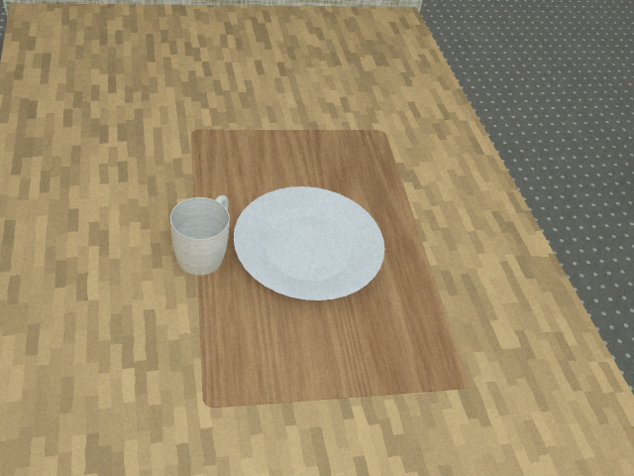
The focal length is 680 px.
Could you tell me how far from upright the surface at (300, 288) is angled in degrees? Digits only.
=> 68
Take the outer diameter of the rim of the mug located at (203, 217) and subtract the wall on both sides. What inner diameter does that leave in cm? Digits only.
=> 7
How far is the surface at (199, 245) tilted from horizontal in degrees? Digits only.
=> 89
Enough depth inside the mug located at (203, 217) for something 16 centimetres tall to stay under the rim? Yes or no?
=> no
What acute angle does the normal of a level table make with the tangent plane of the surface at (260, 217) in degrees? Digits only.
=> 68
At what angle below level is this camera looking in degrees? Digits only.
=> 47
